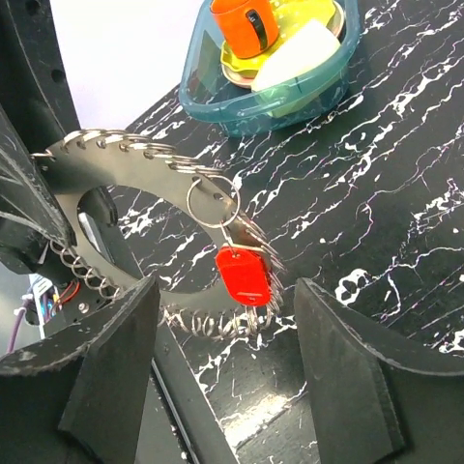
fingers to the small red key tag at pixel <242, 268> forward along the approach axis - 2 centimeters
